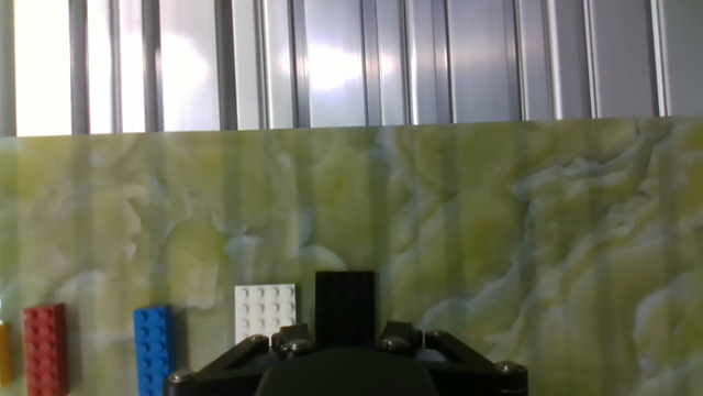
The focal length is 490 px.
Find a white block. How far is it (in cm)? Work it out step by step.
Position in the image: (265, 301)
Endpoints: (235, 314), (296, 312)
Span in pixels = √((296 − 235)² + (314 − 312)²) = 61 px
Actual span ≈ 3.2 cm
Distance = focal length × actual span / span in pixels = 490 × 3.2 / 61 = 25.7 cm
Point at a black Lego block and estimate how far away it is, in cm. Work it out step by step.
Position in the image: (345, 289)
Endpoints: (315, 310), (375, 310)
Span in pixels = 375 − 315 = 60 px
Actual span ≈ 3.2 cm
Distance = focal length × actual span / span in pixels = 490 × 3.2 / 60 = 26.1 cm
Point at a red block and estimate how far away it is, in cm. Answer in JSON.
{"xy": [45, 318], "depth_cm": 25.5}
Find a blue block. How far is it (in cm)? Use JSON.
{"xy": [152, 318], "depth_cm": 25.5}
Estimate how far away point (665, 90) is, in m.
0.277
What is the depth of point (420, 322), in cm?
26.9
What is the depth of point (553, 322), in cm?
27.0
